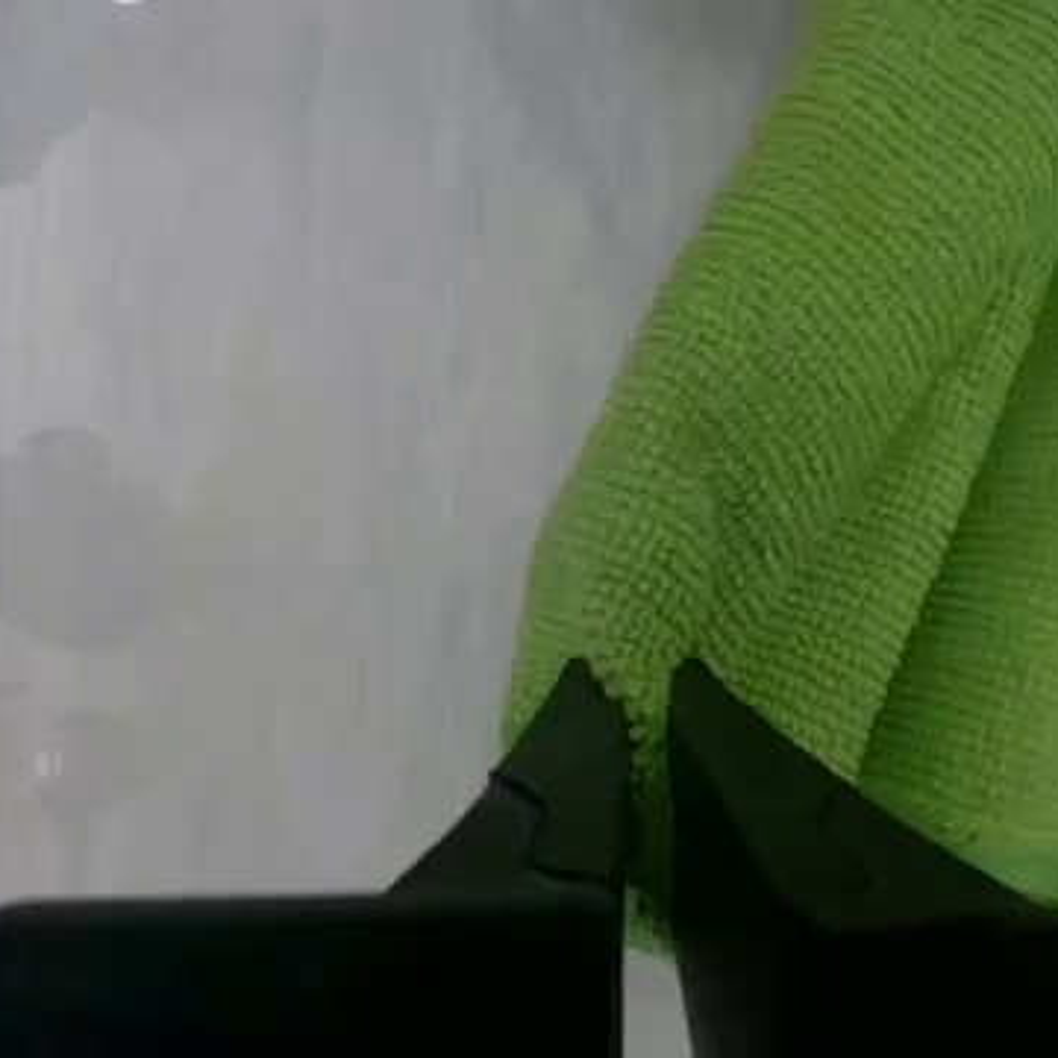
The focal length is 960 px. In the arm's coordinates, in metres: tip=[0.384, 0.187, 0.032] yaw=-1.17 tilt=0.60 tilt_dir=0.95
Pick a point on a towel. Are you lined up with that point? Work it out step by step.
Towel: pixel (1033, 483)
Going straight down, the gripper lands at: (706, 688)
Offset right in the picture ≈ 0.044 m
Offset up in the picture ≈ 0.026 m
Picture right, in the arm's axes = (cos(yaw), sin(yaw)) = (cos(-1.17), sin(-1.17)) = (0.390, -0.921)
Picture up, in the arm's axes = (-sin(yaw), cos(yaw)) = (0.921, 0.390)
Move = offset right × picture right + offset up × picture up = 0.044 × (0.390, -0.921) + 0.026 × (0.921, 0.390) = (0.041, -0.030) m
Goal = tip + move = (0.384, 0.187) + (0.041, -0.030) = (0.425, 0.157) m
Length of the move = √(0.041² + (-0.030)²) = 0.051 m
Lined up (within 0.02 m)? 0.051 ≥ 0.02, so no
